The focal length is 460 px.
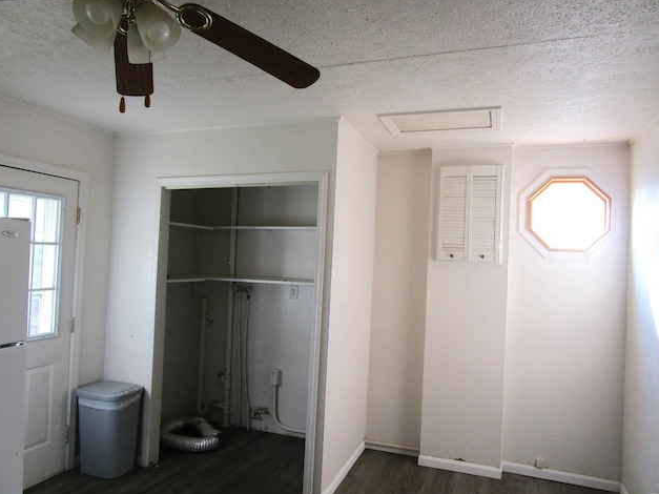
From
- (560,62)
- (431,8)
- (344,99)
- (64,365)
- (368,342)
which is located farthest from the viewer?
(368,342)

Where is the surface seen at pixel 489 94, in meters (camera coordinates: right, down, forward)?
(0.84, -0.80, 2.41)

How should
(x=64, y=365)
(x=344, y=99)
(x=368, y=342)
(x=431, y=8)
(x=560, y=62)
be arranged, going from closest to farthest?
(x=431, y=8) → (x=560, y=62) → (x=344, y=99) → (x=64, y=365) → (x=368, y=342)

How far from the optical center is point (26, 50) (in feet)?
6.96

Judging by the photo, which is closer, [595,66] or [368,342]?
[595,66]

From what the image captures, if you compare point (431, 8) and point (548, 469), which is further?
point (548, 469)

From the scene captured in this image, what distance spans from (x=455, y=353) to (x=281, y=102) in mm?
2236

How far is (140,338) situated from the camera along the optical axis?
133 inches

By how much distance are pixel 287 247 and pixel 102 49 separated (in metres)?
2.79

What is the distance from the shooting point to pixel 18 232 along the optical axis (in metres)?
2.26

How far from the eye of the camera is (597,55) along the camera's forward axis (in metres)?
1.91

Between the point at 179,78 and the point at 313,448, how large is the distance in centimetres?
229

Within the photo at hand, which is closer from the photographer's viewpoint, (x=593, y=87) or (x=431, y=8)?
(x=431, y=8)

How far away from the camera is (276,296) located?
4098 millimetres

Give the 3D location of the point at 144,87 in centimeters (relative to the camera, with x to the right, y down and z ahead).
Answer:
(-64, -55, 160)

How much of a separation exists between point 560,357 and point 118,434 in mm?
3186

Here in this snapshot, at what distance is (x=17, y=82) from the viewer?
2.53 meters

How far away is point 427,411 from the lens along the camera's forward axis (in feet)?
11.7

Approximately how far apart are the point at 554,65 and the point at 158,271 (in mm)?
2791

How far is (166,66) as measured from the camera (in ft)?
7.29

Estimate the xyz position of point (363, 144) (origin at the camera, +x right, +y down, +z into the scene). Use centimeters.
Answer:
(25, -77, 348)

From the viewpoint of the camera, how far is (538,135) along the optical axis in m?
3.18

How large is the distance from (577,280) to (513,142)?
44.2 inches
